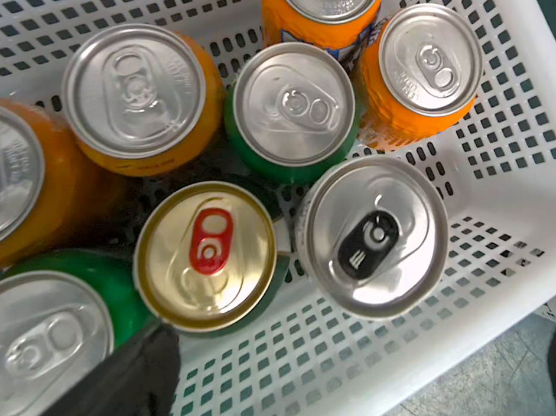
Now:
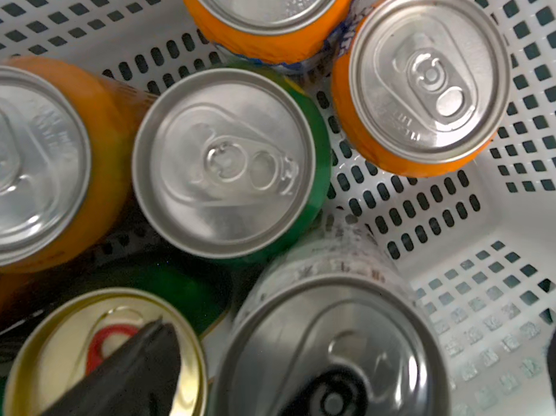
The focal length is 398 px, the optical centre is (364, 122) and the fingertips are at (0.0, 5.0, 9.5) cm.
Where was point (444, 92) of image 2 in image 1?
[440, 71]
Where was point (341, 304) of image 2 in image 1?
[381, 177]
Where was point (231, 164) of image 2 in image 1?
[299, 105]
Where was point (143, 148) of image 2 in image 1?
[239, 90]
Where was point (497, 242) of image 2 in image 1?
[466, 217]
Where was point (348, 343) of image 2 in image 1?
[386, 199]
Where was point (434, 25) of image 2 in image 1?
[435, 28]
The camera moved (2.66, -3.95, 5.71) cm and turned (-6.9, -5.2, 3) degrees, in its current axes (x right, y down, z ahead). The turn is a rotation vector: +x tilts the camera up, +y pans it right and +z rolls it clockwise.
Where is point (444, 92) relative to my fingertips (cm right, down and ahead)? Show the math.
Match in image 1: (440, 71)
Lens distortion: small
Without the rotation = (440, 71) rotated by (6.9, 5.2, -3) degrees = (476, 14)
Disparity in y = 14 - 92 = -78 px
Pixels from centre = 14 - 122 = -108 px
Depth = (focal length × move down - pixels from centre × move ahead) / disparity = (398 × (-3.95) - (-108) × 5.71) / (-78) = (-1572.1 - (-616.68)) / (-78) = -955.42 / (-78) = 12.2 cm
Right of the camera = (x - centre x) × depth / focal length = (444 - 364) × 12.2 / 398 = 2.5 cm
Down from the camera = (y - centre y) × depth / focal length = (92 - 122) × 12.2 / 398 = -0.9 cm
Offset = (right, down, depth) - fingertips = (2.5, -0.9, 12.2) - (0.0, 5.0, 9.5) = (2.5, -5.9, 2.7) cm
Between the fingers? no
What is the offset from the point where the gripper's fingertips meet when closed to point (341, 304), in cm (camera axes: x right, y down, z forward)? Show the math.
Match in image 1: (381, 177)
Lens distortion: small
Without the rotation = (381, 177) rotated by (6.9, 5.2, -3) degrees = (419, 127)
Disparity in y = 127 - 304 = -177 px
Pixels from centre = 127 - 122 = 5 px
Depth = (focal length × move down - pixels from centre × move ahead) / disparity = (398 × (-3.95) - 5 × 5.71) / (-177) = (-1572.1 - 28.55) / (-177) = -1600.65 / (-177) = 9.0 cm
Right of the camera ≈ -0.5 cm
Down from the camera ≈ 3.9 cm
Offset = (right, down, depth) - fingertips = (-0.5, 3.9, 9.0) - (0.0, 5.0, 9.5) = (-0.5, -1.1, -0.5) cm
Between the fingers? maybe
